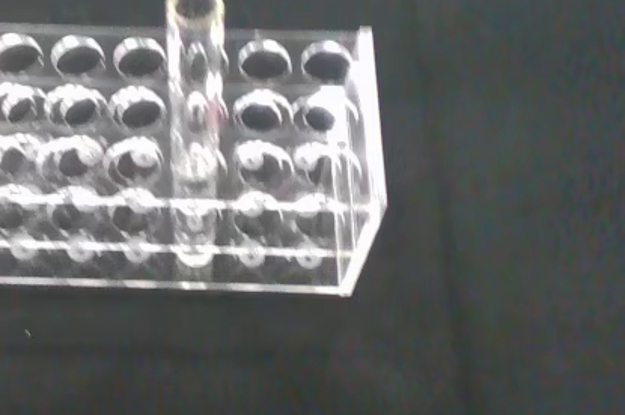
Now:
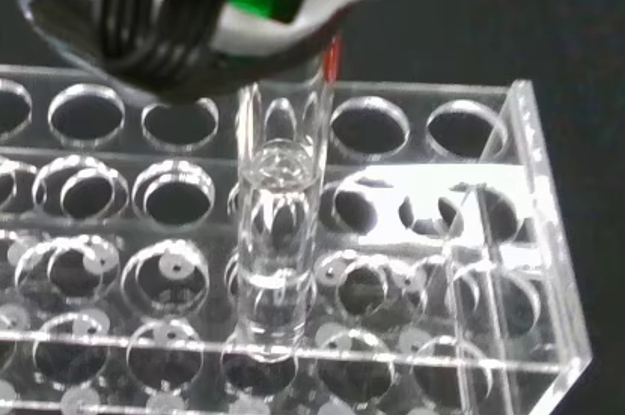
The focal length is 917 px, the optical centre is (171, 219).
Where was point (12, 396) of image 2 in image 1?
[35, 241]
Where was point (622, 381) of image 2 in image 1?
[453, 222]
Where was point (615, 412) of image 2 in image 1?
[445, 243]
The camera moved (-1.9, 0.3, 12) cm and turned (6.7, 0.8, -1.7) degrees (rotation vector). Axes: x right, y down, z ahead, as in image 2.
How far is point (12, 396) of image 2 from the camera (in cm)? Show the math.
Match in image 1: (35, 241)
Lens distortion: small
Without the rotation = (35, 241) rotated by (-6.7, -0.8, 1.7) degrees = (18, 345)
Disparity in y = 345 − 396 = -51 px
Pixels from centre = 345 − 219 = 126 px
Depth = (focal length × move down − pixels from centre × move ahead) / disparity = (917 × 0.3 − 126 × 12) / (-51) = (275.1 − 1512) / (-51) = -1236.9 / (-51) = 24.3 cm
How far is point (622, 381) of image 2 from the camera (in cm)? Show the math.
Match in image 1: (453, 222)
Lens distortion: too large to triangulate
Depth ≈ 27.8 cm
